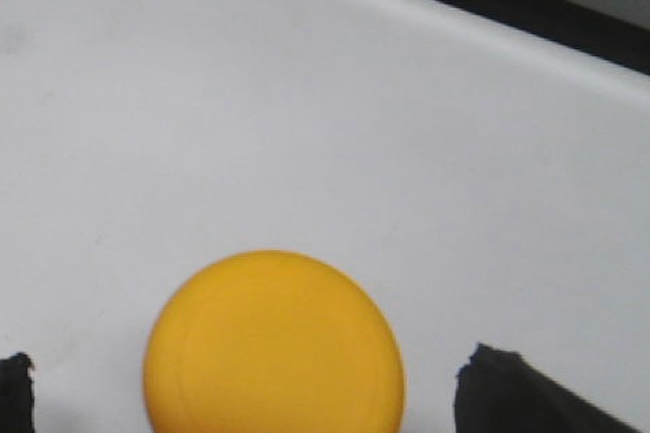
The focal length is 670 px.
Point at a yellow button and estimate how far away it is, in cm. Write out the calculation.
Pixel: (275, 380)
Endpoints: (143, 368), (400, 425)
Size in the image = sqrt((400 - 143)**2 + (425 - 368)**2) = 263 px
Physical size ~ 3.8 cm
Distance = focal length * physical size / size in the image = 670 * 3.8 / 263 = 9.7 cm
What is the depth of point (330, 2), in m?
0.228
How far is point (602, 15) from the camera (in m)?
0.233
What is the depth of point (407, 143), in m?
0.208
